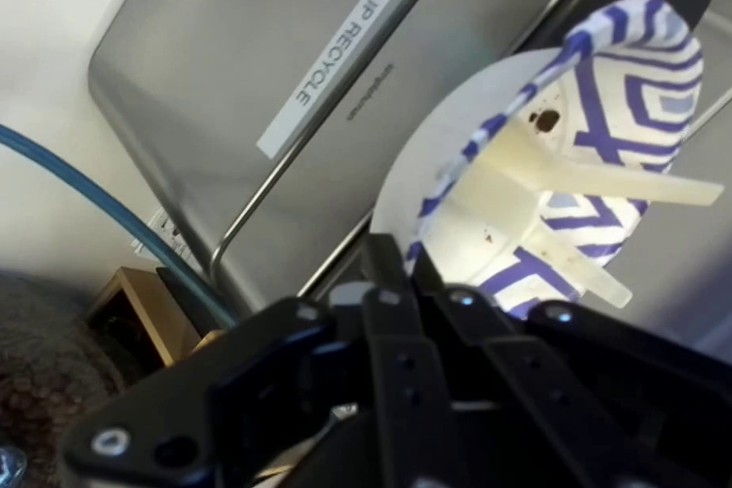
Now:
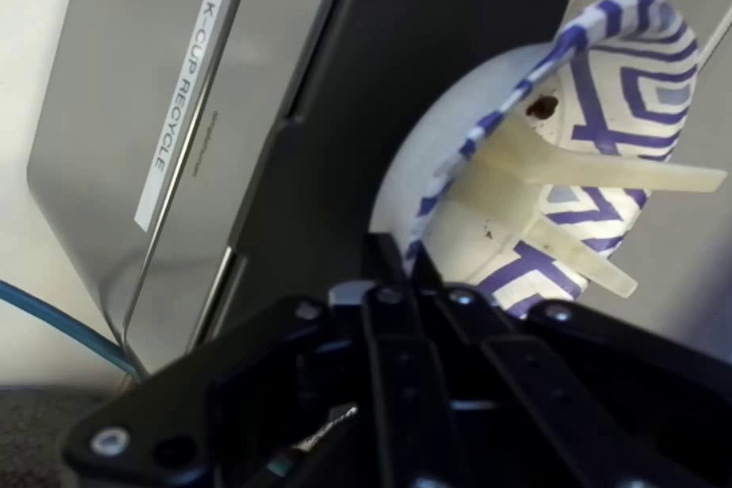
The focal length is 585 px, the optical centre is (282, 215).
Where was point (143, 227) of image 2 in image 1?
[268, 154]
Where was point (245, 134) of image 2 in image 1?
[429, 95]
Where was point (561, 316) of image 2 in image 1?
on the gripper
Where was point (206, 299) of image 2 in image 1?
[347, 237]
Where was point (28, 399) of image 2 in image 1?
[25, 289]
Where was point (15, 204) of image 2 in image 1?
[67, 91]
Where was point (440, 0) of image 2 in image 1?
hidden
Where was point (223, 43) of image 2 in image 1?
[415, 1]
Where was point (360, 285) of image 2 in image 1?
on the gripper
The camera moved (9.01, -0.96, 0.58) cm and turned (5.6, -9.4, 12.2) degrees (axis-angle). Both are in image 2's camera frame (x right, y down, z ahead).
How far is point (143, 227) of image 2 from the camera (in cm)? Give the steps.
Same point in image 1: (268, 154)
Lens distortion: small
Without the rotation = (268, 154) rotated by (-5.6, 9.4, -12.2) degrees = (357, 205)
Shift in x = 357 - 143 = 214 px
Pixels from centre = 357 - 282 = 75 px
Depth = (focal length × move right - pixels from centre × move ahead) / shift = (585 × 9.01 - 75 × 0.58) / 214 = (5270.85 - 43.5) / 214 = 5227.35 / 214 = 24.4 cm
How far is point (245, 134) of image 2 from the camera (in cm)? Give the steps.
Same point in image 1: (429, 95)
Lens distortion: small
Without the rotation = (429, 95) rotated by (-5.6, 9.4, -12.2) degrees = (508, 109)
Shift in x = 508 - 245 = 263 px
Pixels from centre = 508 - 282 = 226 px
Depth = (focal length × move right - pixels from centre × move ahead) / shift = (585 × 9.01 - 226 × 0.58) / 263 = (5270.85 - 131.08) / 263 = 5139.77 / 263 = 19.5 cm
